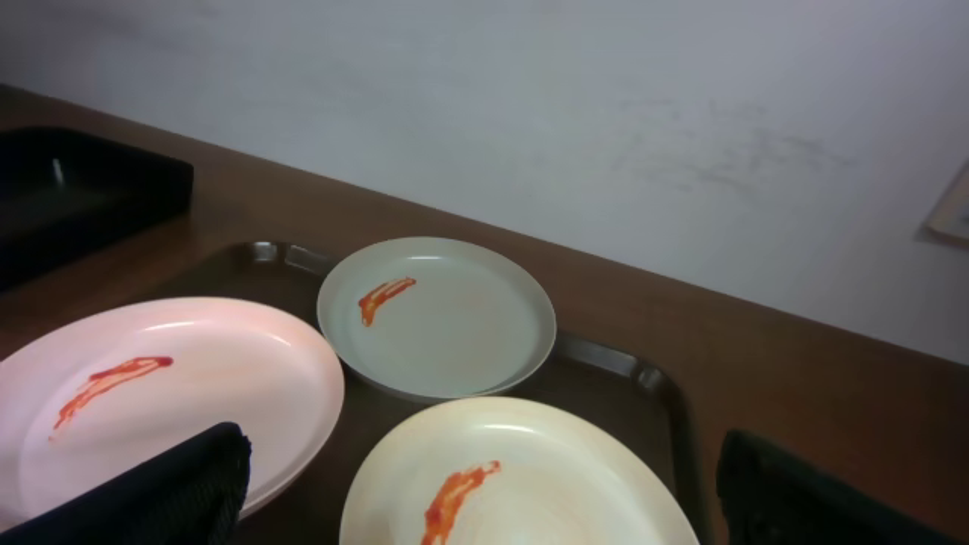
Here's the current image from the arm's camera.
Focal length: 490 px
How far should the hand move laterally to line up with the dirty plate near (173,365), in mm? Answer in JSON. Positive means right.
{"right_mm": -202}

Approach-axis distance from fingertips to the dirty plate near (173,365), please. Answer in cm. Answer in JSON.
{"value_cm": 19}

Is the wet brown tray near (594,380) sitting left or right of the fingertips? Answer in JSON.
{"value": "right"}

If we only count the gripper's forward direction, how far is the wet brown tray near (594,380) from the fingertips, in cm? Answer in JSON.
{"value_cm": 26}

